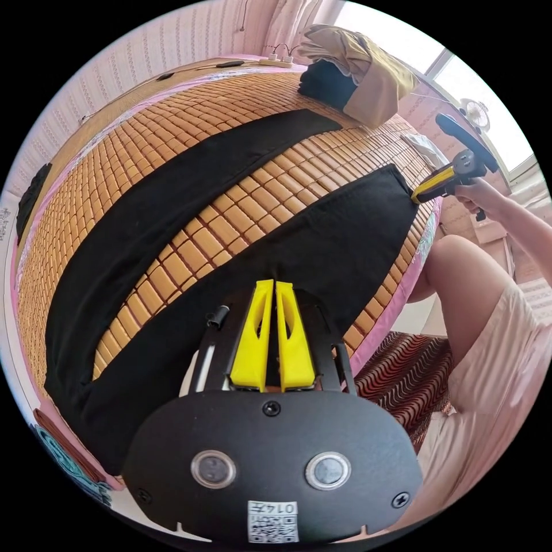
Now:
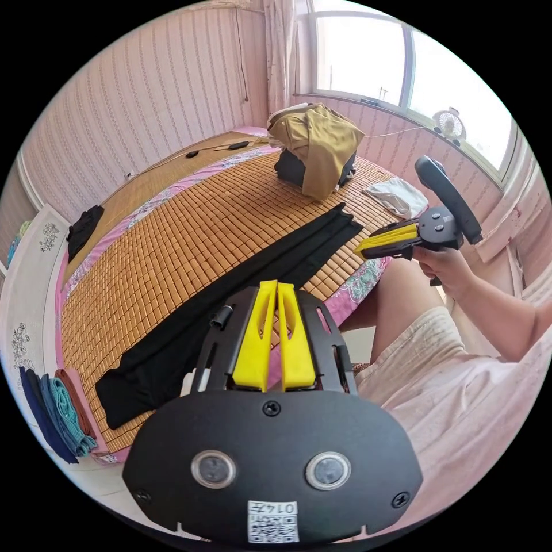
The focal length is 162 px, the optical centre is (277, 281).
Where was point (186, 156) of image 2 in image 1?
[157, 80]
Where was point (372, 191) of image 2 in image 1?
[412, 141]
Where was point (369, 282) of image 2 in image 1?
[428, 247]
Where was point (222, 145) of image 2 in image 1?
[206, 65]
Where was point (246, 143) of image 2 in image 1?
[241, 62]
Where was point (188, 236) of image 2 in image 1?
[155, 153]
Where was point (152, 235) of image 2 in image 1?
[97, 167]
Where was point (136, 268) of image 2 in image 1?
[70, 225]
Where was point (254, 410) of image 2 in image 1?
on the gripper
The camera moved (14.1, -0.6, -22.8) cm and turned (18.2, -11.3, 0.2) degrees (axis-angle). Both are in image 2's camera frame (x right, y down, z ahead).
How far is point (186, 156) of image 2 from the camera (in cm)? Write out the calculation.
Same point in image 1: (157, 80)
Lens distortion: too large to triangulate
Depth by eye ≈ 103.4 cm
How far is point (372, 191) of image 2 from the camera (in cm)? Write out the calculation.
Same point in image 1: (412, 141)
Lens distortion: too large to triangulate
Depth by eye ≈ 60.5 cm
